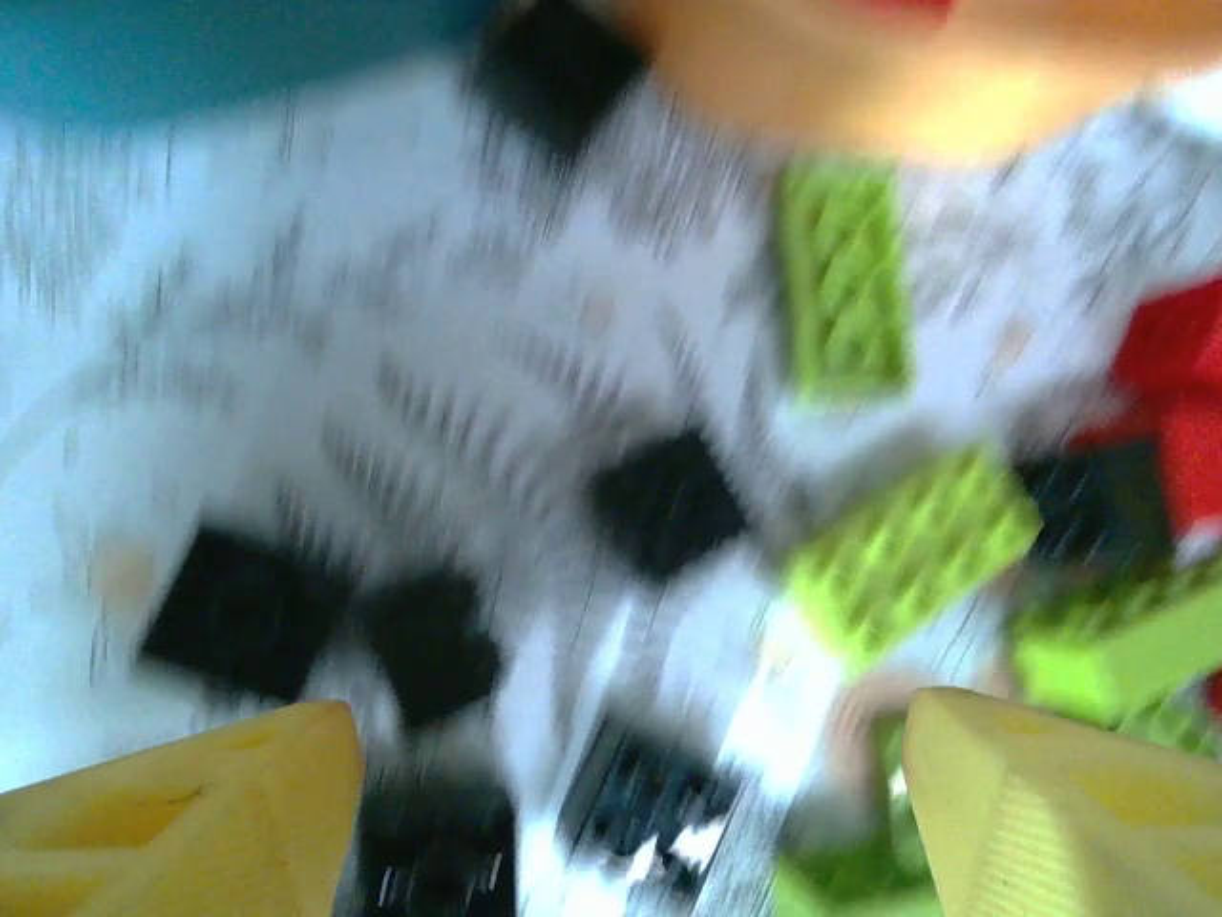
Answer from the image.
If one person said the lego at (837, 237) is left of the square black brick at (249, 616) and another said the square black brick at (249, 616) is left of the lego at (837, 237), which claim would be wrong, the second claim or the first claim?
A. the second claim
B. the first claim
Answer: B.
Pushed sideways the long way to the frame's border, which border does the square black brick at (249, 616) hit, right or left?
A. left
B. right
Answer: B.
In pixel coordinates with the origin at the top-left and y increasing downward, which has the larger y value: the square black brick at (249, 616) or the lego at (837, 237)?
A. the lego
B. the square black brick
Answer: B.
